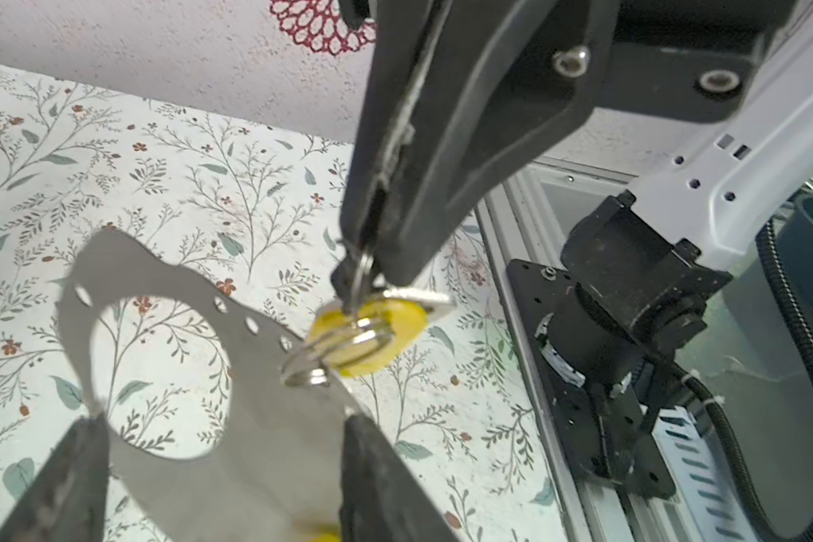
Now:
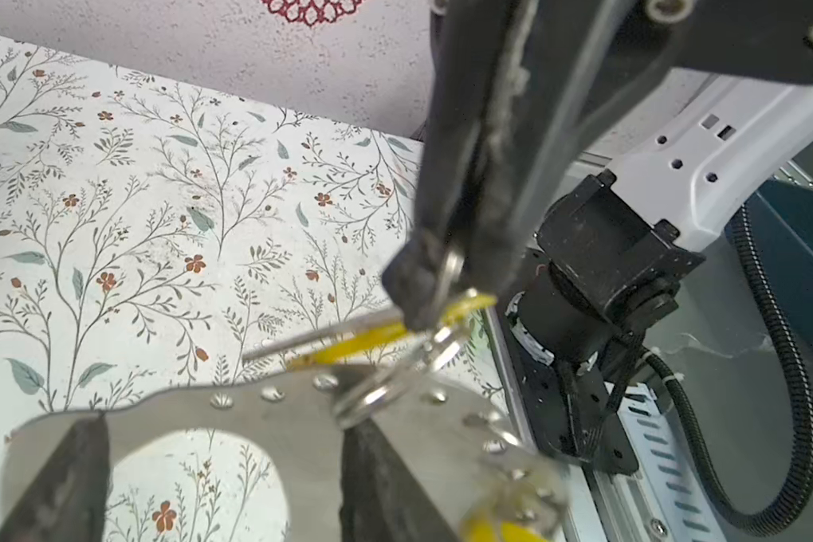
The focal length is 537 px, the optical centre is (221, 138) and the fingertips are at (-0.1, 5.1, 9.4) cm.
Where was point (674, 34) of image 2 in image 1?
[578, 86]
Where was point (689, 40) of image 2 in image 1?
[603, 88]
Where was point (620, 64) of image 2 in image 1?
[536, 110]
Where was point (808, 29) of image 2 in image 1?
[699, 78]
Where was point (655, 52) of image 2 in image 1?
[567, 99]
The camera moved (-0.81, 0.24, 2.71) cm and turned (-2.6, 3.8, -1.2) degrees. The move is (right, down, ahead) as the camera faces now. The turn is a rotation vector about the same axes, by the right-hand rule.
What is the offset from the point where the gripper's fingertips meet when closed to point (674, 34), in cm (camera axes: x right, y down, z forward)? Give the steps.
In image 1: (578, 86)
Lens distortion: small
Without the rotation = (578, 86) rotated by (2.6, -3.8, 1.2) degrees = (532, 71)
Disparity in x = 532 - 674 = -142 px
Pixels from centre = 532 - 221 = 311 px
Depth = (focal length * move right - pixels from centre * move ahead) / disparity = (537 * (-0.81) - 311 * 2.71) / (-142) = (-434.97 - 842.81) / (-142) = -1277.78 / (-142) = 9.0 cm
Right of the camera: about 7.7 cm
Down from the camera: about -1.6 cm
From the fingertips = (right, down, depth) - fingertips = (7.7, -1.6, 9.0) - (-0.1, 5.1, 9.4) = (7.8, -6.7, -0.4) cm
If I closed now, would that point be between the fingertips? no
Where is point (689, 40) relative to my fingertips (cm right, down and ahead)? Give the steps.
In image 1: (603, 88)
Lens distortion: small
Without the rotation = (603, 88) rotated by (2.6, -3.8, 1.2) degrees = (555, 73)
Disparity in x = 555 - 689 = -134 px
Pixels from centre = 555 - 221 = 334 px
Depth = (focal length * move right - pixels from centre * move ahead) / disparity = (537 * (-0.81) - 334 * 2.71) / (-134) = (-434.97 - 905.14) / (-134) = -1340.11 / (-134) = 10.0 cm
Right of the camera: about 8.8 cm
Down from the camera: about -1.7 cm
From the fingertips = (right, down, depth) - fingertips = (8.8, -1.7, 10.0) - (-0.1, 5.1, 9.4) = (8.9, -6.8, 0.6) cm
If I closed now, would that point be between the fingertips? no
